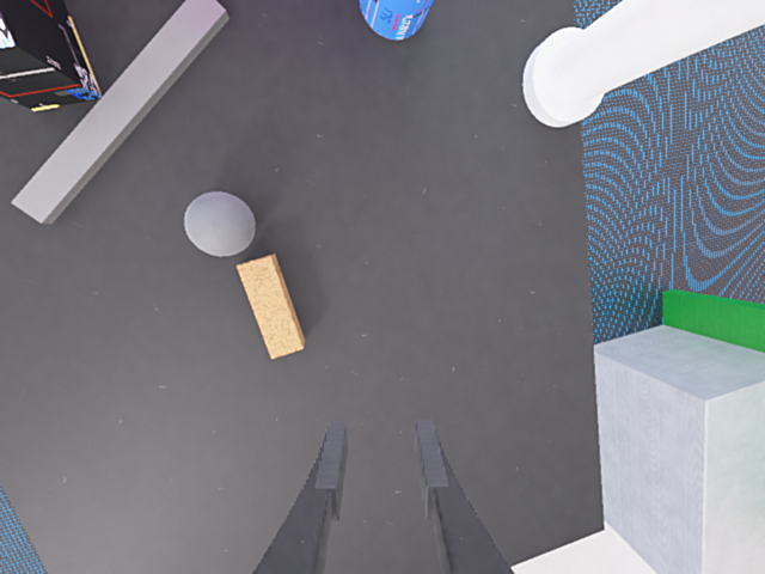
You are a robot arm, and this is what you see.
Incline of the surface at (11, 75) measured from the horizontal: 90°
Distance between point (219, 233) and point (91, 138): 14.1 centimetres
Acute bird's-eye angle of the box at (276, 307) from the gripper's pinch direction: 75°
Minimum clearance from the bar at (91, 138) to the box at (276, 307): 14.4 centimetres
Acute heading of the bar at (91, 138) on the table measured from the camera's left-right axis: 48°
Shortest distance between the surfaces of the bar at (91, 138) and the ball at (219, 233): 8.4 centimetres
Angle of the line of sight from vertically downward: 15°
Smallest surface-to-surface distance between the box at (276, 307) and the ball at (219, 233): 1.0 centimetres
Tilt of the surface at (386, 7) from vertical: 0°
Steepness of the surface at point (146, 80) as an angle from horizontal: 0°
